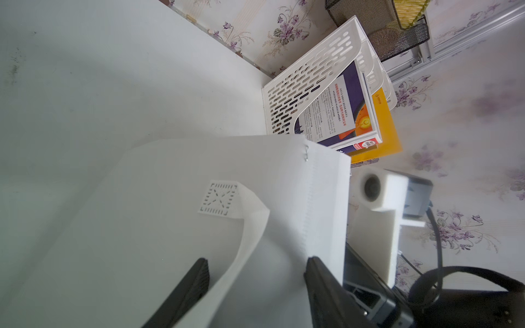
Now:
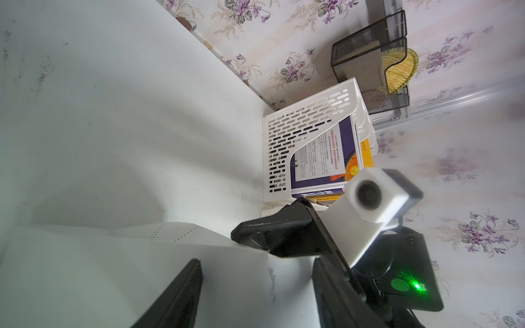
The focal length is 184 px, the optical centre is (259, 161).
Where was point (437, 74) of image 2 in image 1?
out of view
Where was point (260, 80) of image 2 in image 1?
[253, 48]
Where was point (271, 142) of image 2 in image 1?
[272, 112]
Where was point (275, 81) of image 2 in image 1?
[270, 46]
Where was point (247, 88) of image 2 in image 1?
[241, 59]
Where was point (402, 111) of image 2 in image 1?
[423, 51]
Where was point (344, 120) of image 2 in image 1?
[348, 68]
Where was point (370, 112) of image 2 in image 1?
[382, 58]
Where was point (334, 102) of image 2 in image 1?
[335, 50]
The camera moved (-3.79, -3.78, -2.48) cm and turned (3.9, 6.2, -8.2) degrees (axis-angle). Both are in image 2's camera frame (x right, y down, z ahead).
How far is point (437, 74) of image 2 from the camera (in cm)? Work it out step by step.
Match in image 1: out of view, so can't triangulate
Estimated depth ≈ 58.3 cm
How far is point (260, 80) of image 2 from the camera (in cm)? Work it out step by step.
Match in image 1: (253, 48)
Lens distortion: small, but non-square pixels can throw off triangulation
Estimated depth ≈ 61.3 cm
